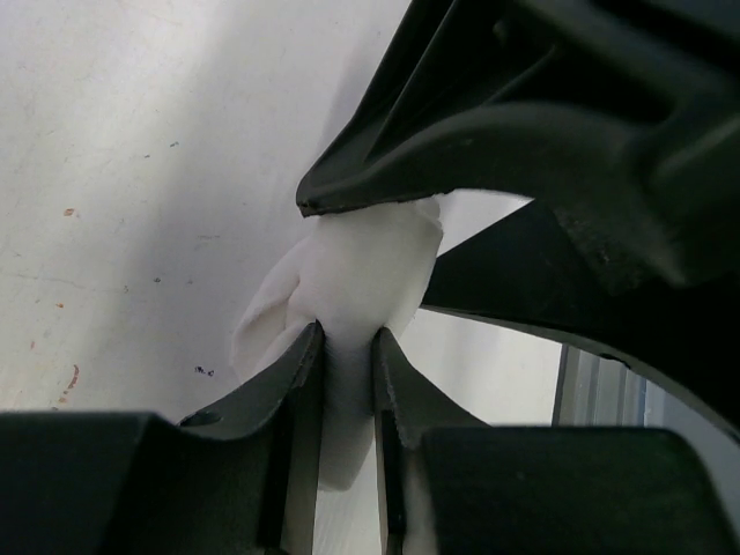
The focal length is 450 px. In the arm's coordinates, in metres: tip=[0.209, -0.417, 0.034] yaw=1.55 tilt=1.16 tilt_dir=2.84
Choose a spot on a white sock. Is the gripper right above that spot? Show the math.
White sock: at (368, 272)
Going straight down, the gripper lands at: (315, 338)
Gap right in the image ≈ -0.003 m
Gap up in the image ≈ 0.018 m
Image right, in the arm's axes = (cos(yaw), sin(yaw)) = (cos(1.55), sin(1.55)) = (0.021, 1.000)
Image up, in the arm's axes = (-sin(yaw), cos(yaw)) = (-1.000, 0.021)
Move = gap right * image right + gap up * image up = -0.003 * (0.021, 1.000) + 0.018 * (-1.000, 0.021) = (-0.018, -0.003) m
New position = tip + move = (0.209, -0.417) + (-0.018, -0.003) = (0.191, -0.420) m
Distance to move = sqrt((-0.018)^2 + (-0.003)^2) = 0.018 m
Lined up (within 0.02 m)? 0.018 < 0.02, so yes
